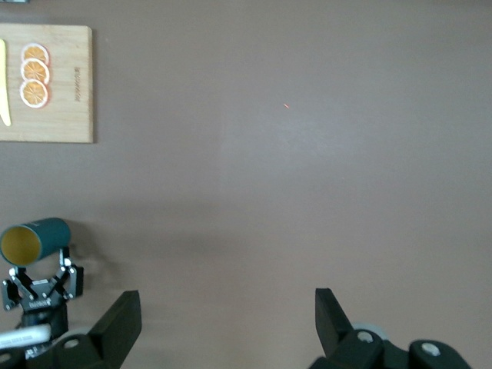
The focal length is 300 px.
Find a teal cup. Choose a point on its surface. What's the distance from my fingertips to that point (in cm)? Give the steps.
Where the fingertips would meet: pixel (228, 294), depth ≈ 16.4 cm
Teal cup: pixel (26, 242), depth ≈ 59.7 cm
Ahead = object depth - fingertip depth = 59.7 - 16.4 = 43.3 cm
Right of the fingertips ≈ -43.8 cm
Down from the fingertips ≈ 5.6 cm
Distance = sqrt(ahead^2 + right^2 + down^2) = sqrt(43.3^2 + (-43.8)^2 + 5.6^2) = 61.8 cm
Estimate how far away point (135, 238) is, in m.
0.653
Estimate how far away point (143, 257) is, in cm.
65.6
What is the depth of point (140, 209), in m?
0.647
